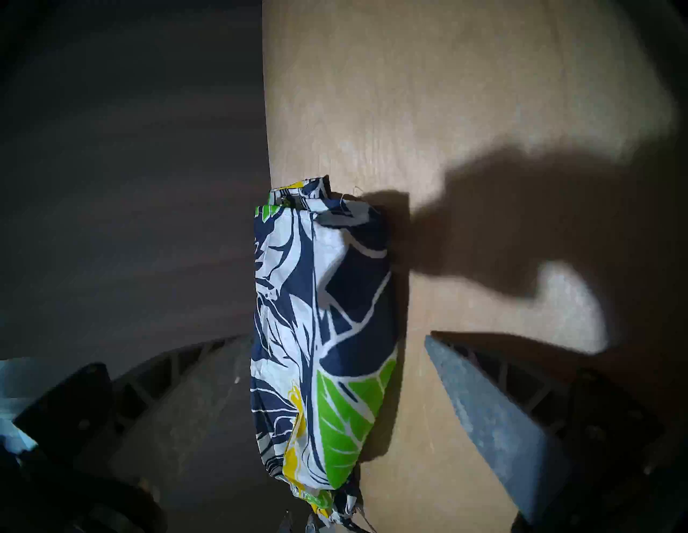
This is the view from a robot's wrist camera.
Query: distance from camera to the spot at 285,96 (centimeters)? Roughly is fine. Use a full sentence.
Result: From the viewpoint of this photo, the spot at 285,96 is 23 cm away.
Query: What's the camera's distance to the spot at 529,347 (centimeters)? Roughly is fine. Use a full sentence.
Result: The spot at 529,347 has a depth from the camera of 8 cm.
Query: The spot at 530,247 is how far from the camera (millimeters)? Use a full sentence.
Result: The range from the camera to the spot at 530,247 is 71 mm.
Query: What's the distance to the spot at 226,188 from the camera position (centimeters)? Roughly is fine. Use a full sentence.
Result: From where the picture was taken, the spot at 226,188 is about 79 cm away.
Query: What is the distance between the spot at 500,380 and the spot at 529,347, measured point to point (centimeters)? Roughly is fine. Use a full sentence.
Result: The segment joining the spot at 500,380 and the spot at 529,347 has a length of 2 cm.
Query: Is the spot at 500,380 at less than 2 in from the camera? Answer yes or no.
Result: No.
